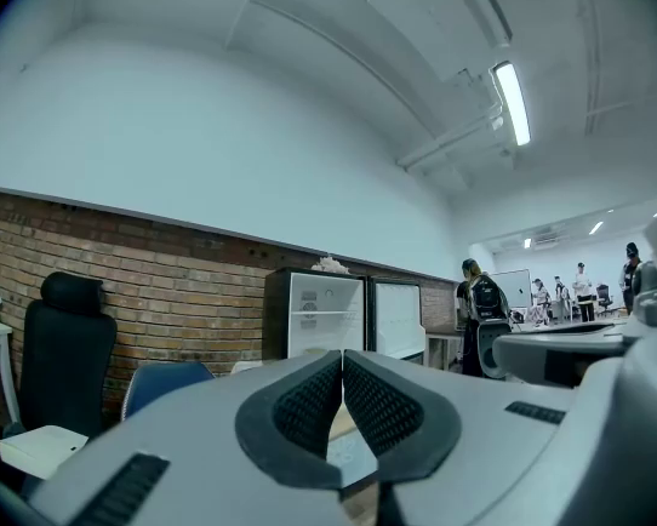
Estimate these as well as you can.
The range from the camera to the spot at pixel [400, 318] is 96.4 cm.
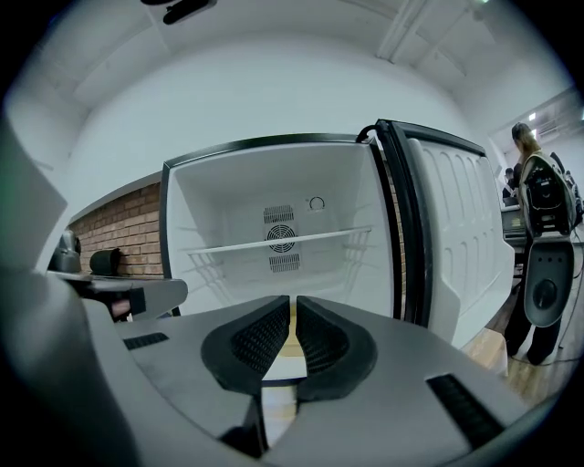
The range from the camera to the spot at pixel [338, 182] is 34.9 cm.
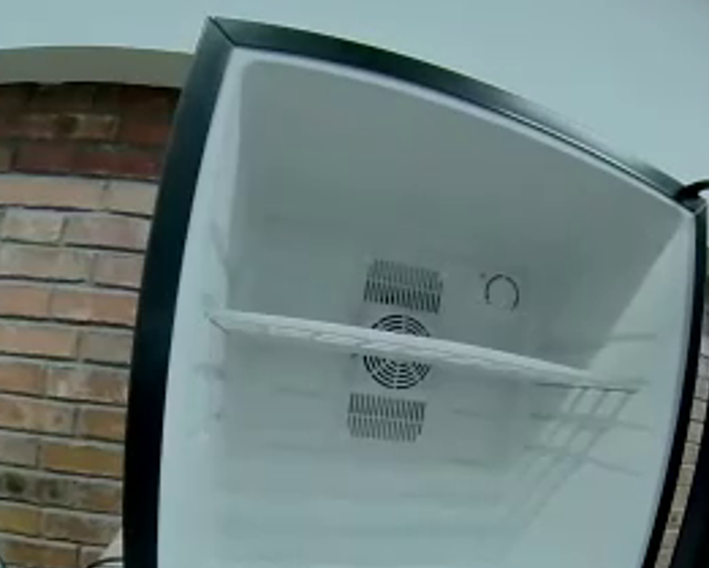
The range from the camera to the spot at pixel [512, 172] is 33.6 cm.
